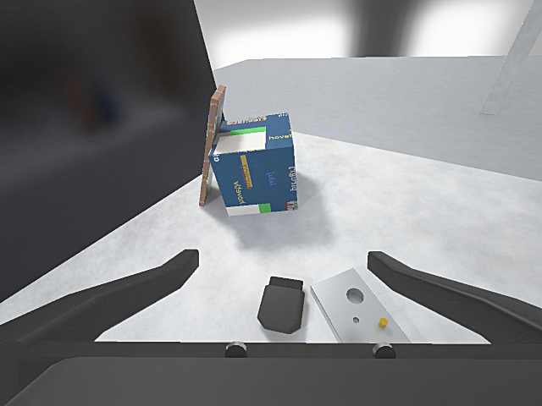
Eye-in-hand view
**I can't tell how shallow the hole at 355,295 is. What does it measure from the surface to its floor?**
1 cm.

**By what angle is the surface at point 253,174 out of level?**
90°.

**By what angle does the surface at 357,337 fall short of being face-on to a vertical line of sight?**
0°.

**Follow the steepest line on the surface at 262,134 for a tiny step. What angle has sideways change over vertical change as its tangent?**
90°.

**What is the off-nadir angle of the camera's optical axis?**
49°.

